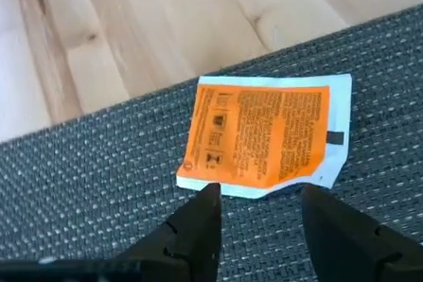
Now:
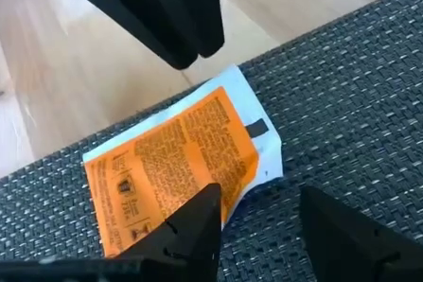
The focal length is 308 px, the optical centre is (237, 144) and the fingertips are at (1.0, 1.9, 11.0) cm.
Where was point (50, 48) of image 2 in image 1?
[136, 1]
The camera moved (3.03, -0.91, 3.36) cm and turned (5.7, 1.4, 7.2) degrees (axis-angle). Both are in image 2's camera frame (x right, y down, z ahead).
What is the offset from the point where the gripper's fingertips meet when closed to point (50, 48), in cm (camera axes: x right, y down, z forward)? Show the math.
Same point in image 1: (136, 1)
Lens distortion: small
Corrected for the turn = (136, 1) rotated by (-5.7, -1.4, -7.2) degrees = (117, 49)
Disparity in x = 117 - 50 = 67 px
Pixels from centre = 117 - 237 = -120 px
Depth = (focal length * move right - pixels from centre * move ahead) / disparity = (308 * 3.03 - (-120) * 3.36) / 67 = (933.24 - (-403.2)) / 67 = 1336.44 / 67 = 19.9 cm
Right of the camera ~ -12.2 cm
Down from the camera ~ -6.3 cm
Offset = (right, down, depth) - fingertips = (-12.2, -6.3, 19.9) - (1.0, 1.9, 11.0) = (-13.2, -8.2, 8.9) cm
Is that point where the fingertips would close? no
